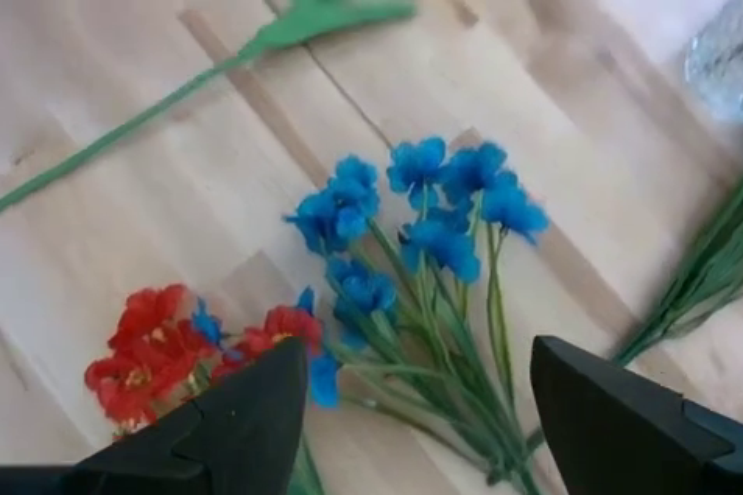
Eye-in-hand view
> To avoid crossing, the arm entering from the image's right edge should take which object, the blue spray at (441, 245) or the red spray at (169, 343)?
the blue spray
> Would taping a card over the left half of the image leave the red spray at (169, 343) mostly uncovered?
no
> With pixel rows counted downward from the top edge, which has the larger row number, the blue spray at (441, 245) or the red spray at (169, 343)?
the red spray
